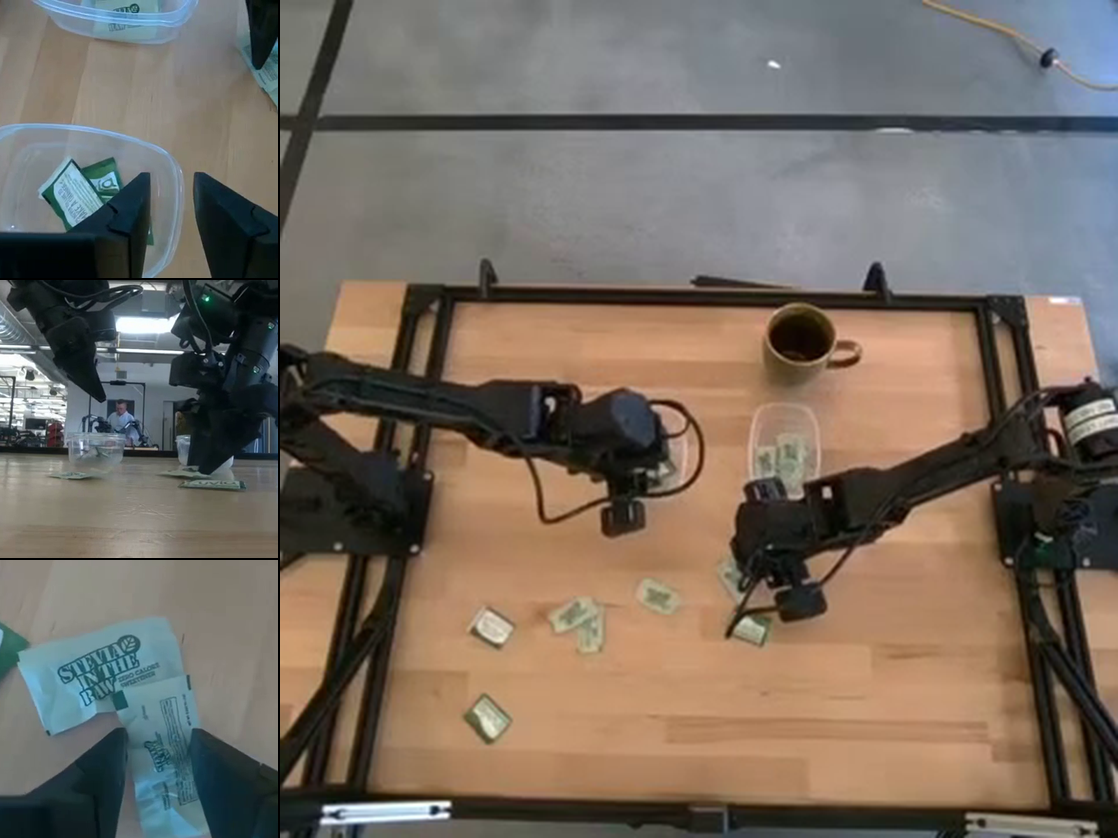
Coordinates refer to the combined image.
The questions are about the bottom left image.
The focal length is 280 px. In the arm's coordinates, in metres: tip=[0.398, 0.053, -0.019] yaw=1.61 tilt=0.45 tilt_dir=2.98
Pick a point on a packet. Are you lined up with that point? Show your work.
Packet: pixel (163, 766)
Where the gripper would land: (158, 749)
Gap right in the image ≈ 0.002 m
Gap up in the image ≈ -0.007 m
Image right, in the arm's axes = (cos(yaw), sin(yaw)) = (cos(1.61), sin(1.61)) = (-0.039, 0.999)
Image up, in the arm's axes = (-sin(yaw), cos(yaw)) = (-0.999, -0.039)
Move = gap right · image right + gap up · image up = 0.002 · (-0.039, 0.999) + (-0.007) · (-0.999, -0.039) = (0.007, 0.002) m
Target = tip + move = (0.398, 0.053) + (0.007, 0.002) = (0.405, 0.055) m
Distance to move = √(0.007² + 0.002²) = 0.007 m
Lined up (within 0.02 m)? 0.007 < 0.02, so yes
